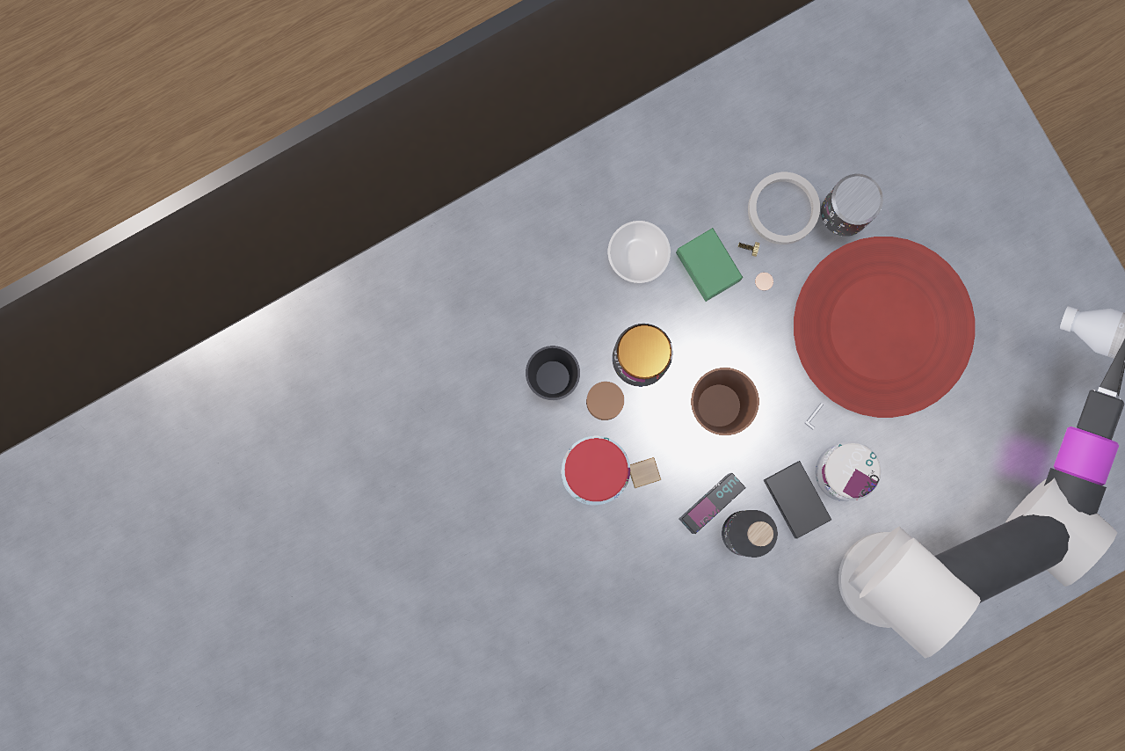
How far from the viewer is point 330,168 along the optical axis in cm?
295.0

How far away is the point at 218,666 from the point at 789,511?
2.553 ft

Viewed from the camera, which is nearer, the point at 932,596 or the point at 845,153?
the point at 932,596

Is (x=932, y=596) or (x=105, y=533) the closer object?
(x=932, y=596)

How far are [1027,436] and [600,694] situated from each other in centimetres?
66.1

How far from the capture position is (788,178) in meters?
2.908

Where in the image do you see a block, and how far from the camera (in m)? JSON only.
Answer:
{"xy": [708, 265], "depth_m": 2.874}

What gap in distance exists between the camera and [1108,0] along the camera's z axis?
149.88 inches

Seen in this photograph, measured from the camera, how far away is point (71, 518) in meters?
2.896

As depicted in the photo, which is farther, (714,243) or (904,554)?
(714,243)

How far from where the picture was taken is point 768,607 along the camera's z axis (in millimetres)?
2894

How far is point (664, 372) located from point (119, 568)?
0.765 meters

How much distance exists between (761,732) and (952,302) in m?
0.622

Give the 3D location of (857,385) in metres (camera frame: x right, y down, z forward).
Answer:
(0.391, 0.013, 2.905)

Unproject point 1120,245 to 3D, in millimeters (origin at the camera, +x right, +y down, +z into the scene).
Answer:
(961, -224, 3778)

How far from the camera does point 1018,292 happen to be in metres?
2.924

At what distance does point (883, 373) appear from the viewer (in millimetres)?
2911

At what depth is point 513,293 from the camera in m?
2.920
